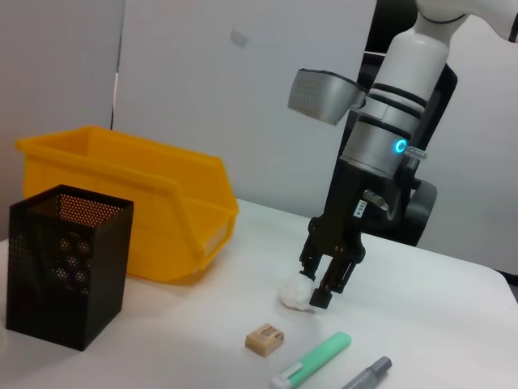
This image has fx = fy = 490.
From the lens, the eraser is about 17.5 inches away.
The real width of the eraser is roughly 0.9 inches.
